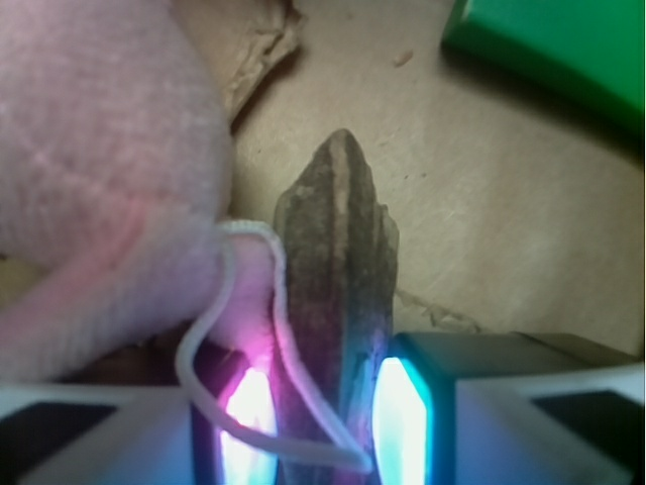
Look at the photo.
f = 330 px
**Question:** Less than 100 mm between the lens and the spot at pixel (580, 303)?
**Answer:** Yes.

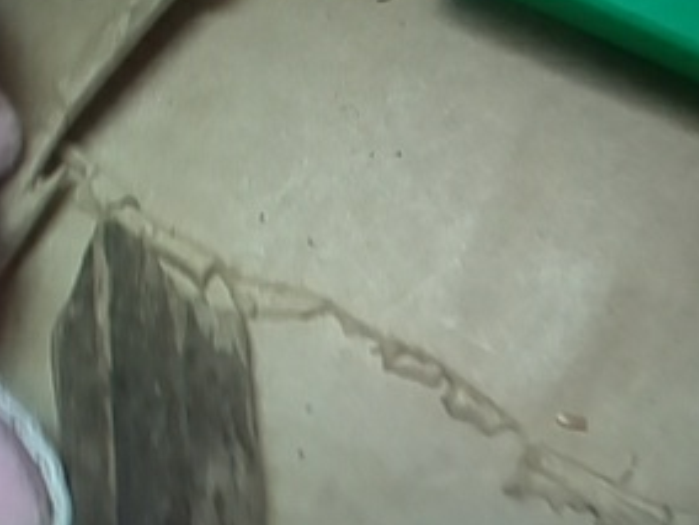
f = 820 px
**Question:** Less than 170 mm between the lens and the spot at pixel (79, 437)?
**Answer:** Yes.

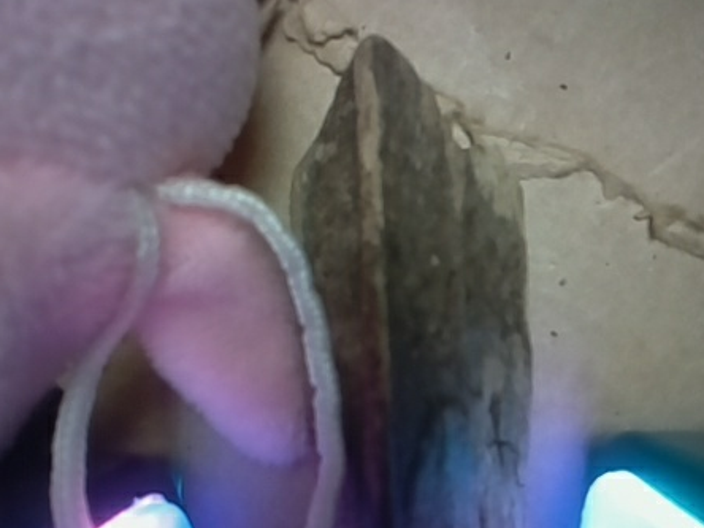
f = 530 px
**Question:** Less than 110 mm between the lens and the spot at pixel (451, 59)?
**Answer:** Yes.

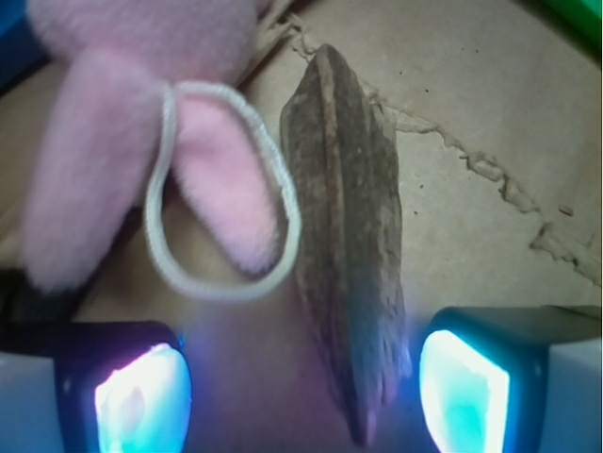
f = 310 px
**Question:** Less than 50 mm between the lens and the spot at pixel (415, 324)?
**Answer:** No.

